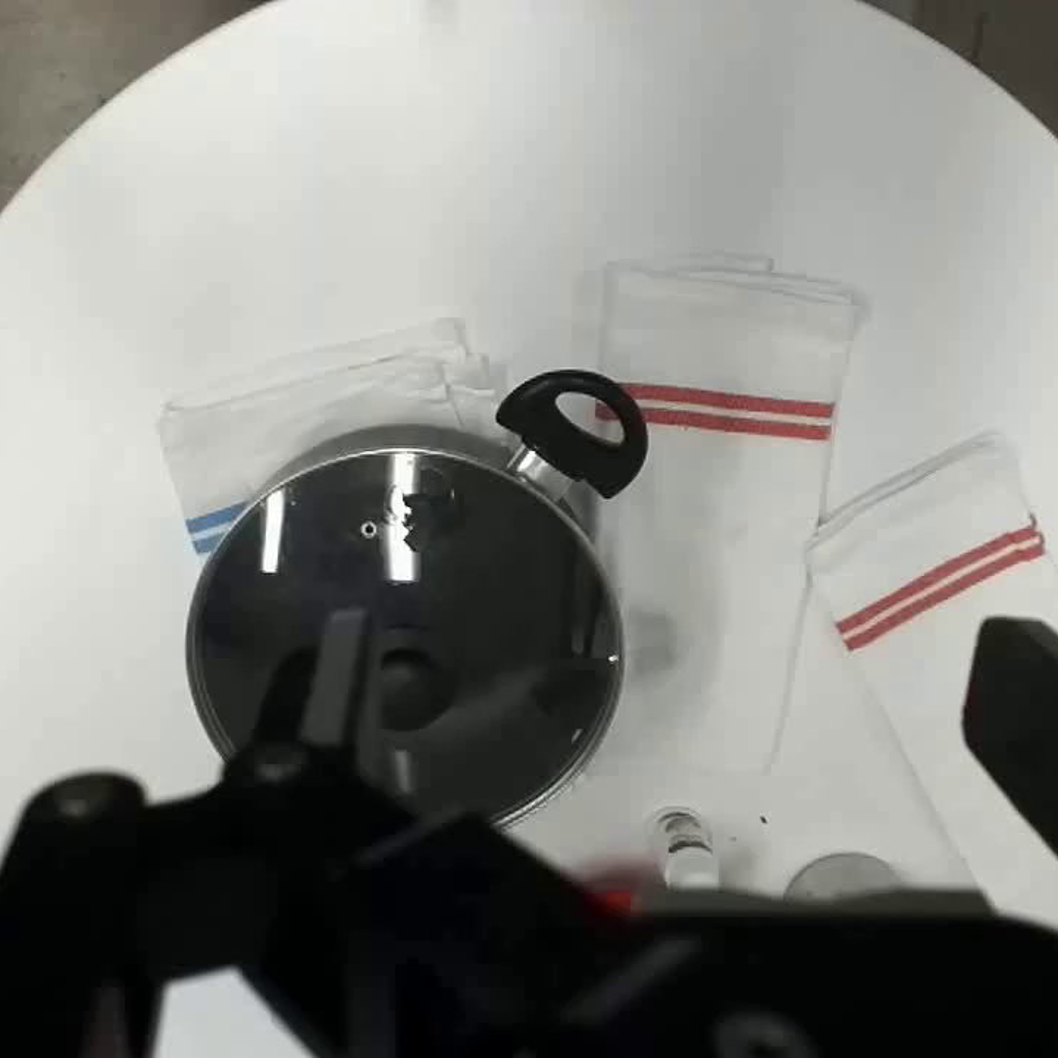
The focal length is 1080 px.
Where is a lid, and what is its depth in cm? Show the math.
Position in the image: (403, 534)
Edge pixels: (209, 563), (619, 680)
Span in the image = sqrt((619 - 209)^2 + (680 - 563)^2) = 426 px
True span ≈ 24.5 cm
Depth = focal length * true span / span in the image = 1080 * 24.5 / 426 = 62.1 cm
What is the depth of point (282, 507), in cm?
60.2
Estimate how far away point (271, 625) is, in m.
0.626
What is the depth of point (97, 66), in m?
1.259
